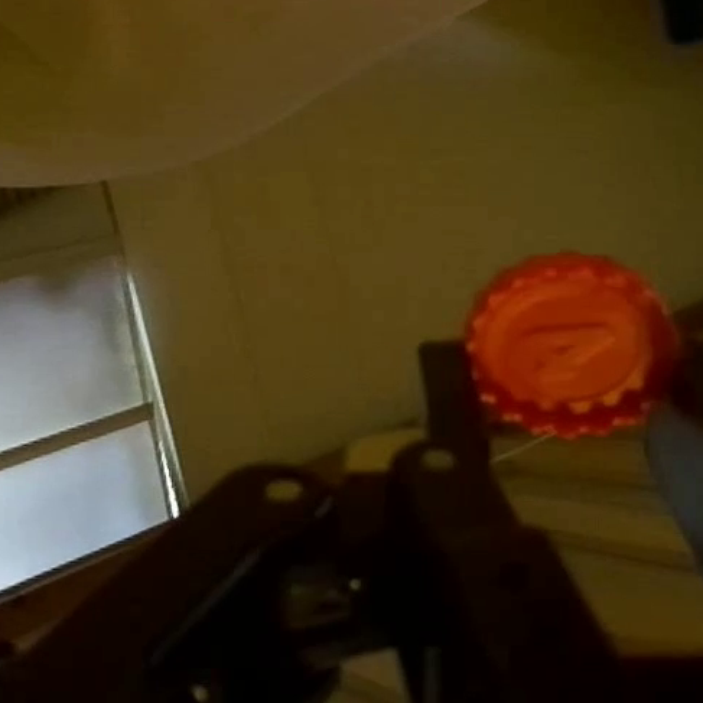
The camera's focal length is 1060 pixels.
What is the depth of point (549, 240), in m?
1.737
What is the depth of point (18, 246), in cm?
125.6
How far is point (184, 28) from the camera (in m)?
0.474
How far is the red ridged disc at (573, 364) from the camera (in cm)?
14.9
